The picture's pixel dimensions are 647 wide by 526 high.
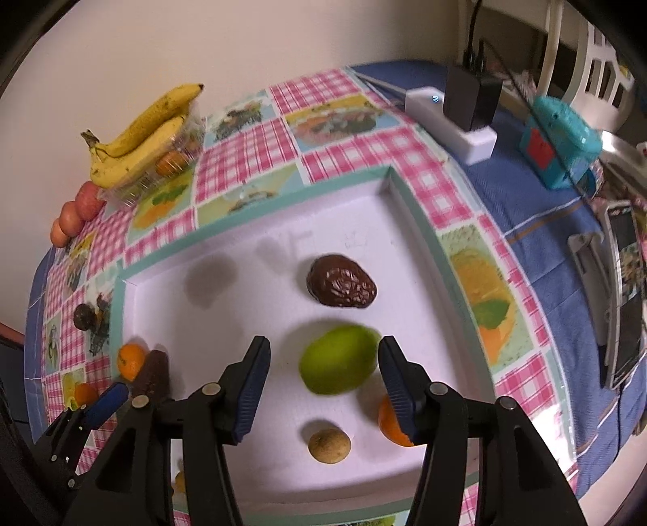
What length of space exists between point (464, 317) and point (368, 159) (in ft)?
0.530

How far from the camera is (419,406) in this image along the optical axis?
0.068 meters

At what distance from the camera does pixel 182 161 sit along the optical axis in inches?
10.67

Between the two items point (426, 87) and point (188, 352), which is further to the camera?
point (426, 87)

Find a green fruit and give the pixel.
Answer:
(340,360)

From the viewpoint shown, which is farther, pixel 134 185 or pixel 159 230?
pixel 134 185

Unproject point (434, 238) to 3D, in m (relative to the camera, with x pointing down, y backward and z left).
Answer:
(-0.026, -0.149, -0.073)

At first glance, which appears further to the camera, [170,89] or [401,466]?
[170,89]

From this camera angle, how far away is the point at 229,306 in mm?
188

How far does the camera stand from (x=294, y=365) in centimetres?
16.1

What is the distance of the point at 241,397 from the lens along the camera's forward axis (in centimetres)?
7.1

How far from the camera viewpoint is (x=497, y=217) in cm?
17.2

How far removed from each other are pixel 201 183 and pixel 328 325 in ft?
0.711

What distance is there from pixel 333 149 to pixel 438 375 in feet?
0.713

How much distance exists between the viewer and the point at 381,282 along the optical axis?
171 millimetres

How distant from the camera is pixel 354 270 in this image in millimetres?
152

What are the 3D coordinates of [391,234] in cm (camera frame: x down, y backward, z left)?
(-3.4, -18.4, -5.3)

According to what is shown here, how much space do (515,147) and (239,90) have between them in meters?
0.427
